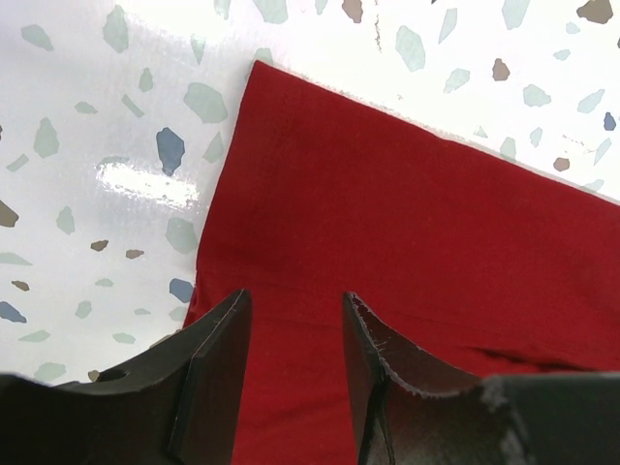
<question>Determine the left-right offset of the red cloth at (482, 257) from the fingertips. Use centimetres.</question>
<answer>Right by 10.4cm</answer>
<question>find the forward offset of the red cloth from the fingertips along the approach axis
Use centimetres.</question>
<answer>Around 5.4cm</answer>
